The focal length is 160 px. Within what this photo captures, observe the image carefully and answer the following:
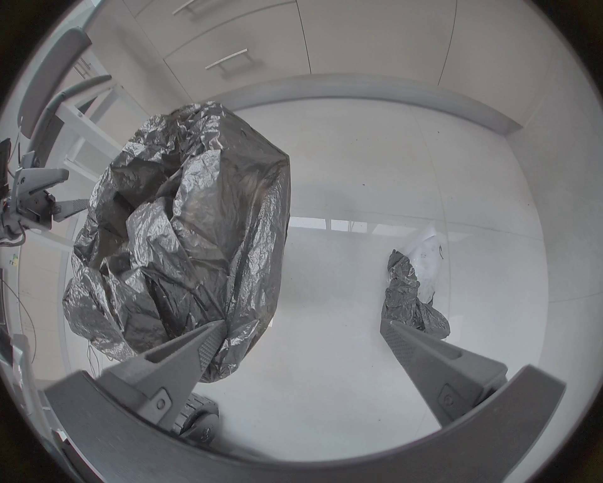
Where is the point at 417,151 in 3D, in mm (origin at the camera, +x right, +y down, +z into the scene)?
(303, -235, 332)

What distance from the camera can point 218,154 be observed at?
0.265ft

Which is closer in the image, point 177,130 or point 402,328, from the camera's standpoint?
point 402,328

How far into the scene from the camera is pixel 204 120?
0.096 meters

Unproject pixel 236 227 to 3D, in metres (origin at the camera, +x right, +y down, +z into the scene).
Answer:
(-0.038, -0.009, 0.094)

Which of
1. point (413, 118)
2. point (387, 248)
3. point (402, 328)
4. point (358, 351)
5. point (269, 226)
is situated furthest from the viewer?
point (413, 118)

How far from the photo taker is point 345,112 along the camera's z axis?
1.355 feet

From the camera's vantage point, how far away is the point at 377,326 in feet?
0.836

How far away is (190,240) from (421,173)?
1.475 feet

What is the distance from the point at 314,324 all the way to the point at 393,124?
551mm

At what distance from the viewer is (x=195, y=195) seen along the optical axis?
70 mm

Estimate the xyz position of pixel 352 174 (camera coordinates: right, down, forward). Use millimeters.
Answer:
(117, -153, 344)

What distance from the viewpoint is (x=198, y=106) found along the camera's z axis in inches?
4.23

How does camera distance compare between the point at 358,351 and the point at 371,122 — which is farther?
the point at 371,122

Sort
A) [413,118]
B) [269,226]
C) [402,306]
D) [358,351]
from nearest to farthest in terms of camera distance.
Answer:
[269,226]
[402,306]
[358,351]
[413,118]

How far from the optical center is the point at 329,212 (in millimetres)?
328

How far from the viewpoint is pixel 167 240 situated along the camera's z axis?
0.064 m

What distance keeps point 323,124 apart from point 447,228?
41.8 cm

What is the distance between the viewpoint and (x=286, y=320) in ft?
0.935

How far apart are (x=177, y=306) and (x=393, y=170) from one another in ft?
1.419

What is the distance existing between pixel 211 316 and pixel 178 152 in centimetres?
16.4

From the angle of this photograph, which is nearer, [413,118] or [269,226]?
[269,226]

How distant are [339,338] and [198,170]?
0.305 meters
